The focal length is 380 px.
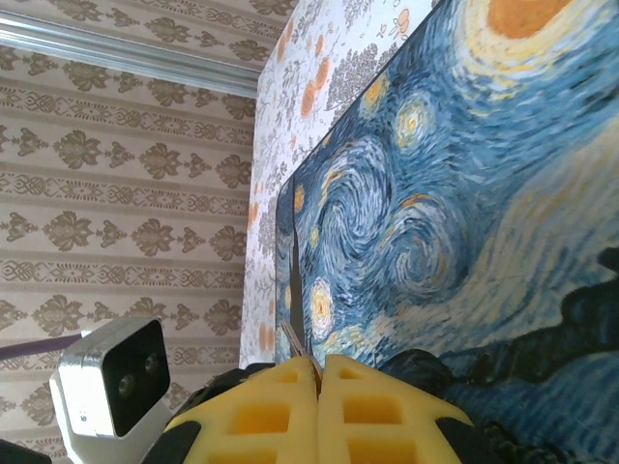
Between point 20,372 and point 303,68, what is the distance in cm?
63.5

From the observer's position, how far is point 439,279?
3.21 inches

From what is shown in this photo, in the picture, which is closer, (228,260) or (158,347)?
(158,347)

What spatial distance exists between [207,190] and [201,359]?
0.315 m

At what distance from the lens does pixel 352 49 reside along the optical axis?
313mm

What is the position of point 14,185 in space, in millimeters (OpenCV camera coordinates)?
(-488, -76, 611)

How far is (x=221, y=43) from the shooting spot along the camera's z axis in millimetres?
658

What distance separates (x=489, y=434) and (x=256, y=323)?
0.497 m

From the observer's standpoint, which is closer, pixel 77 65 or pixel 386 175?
pixel 386 175

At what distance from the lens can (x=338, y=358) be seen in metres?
0.088

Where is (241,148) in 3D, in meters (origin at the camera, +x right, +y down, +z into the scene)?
(-0.141, -0.166, 0.752)

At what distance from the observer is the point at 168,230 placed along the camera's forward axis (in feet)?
2.272

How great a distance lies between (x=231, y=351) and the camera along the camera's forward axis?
0.715 meters

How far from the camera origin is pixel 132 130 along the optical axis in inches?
26.83

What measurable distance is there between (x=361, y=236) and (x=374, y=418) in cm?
5.4

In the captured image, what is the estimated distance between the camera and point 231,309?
72.1 centimetres

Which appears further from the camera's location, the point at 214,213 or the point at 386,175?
the point at 214,213
